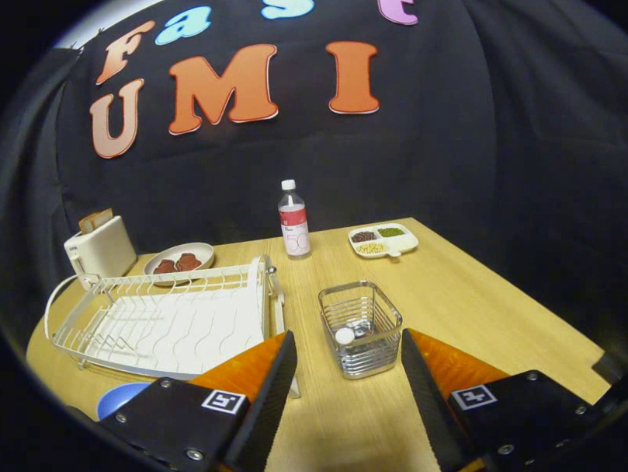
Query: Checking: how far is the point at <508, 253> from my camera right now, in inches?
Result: roughly 28.6 in
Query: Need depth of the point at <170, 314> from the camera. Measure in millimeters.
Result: roughly 396 mm
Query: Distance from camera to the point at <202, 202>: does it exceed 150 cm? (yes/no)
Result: no
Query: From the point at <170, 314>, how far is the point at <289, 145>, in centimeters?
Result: roughly 58.0 cm
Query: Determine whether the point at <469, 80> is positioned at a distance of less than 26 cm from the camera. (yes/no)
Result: no
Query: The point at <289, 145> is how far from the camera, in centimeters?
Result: roughly 68.9 cm
